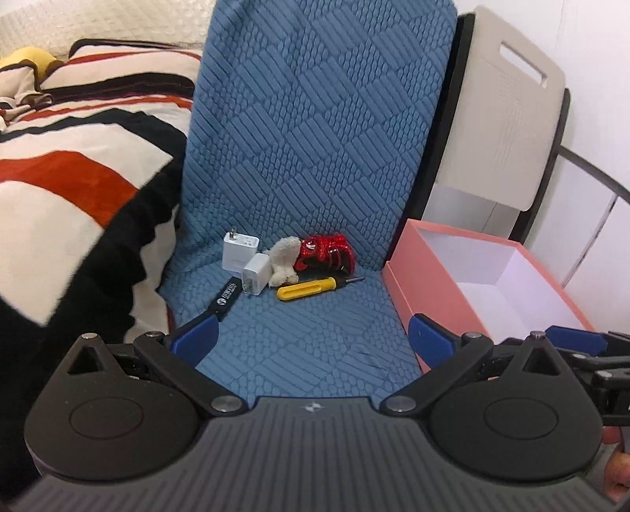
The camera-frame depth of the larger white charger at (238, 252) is 42.7 cm.
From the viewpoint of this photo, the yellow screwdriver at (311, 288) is 43.3 cm away.
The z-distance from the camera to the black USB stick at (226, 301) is 37.8 cm.
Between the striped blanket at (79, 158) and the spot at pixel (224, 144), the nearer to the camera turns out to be the striped blanket at (79, 158).
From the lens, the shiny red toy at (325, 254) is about 45.1 cm away.
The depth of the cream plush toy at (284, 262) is 42.4 cm.
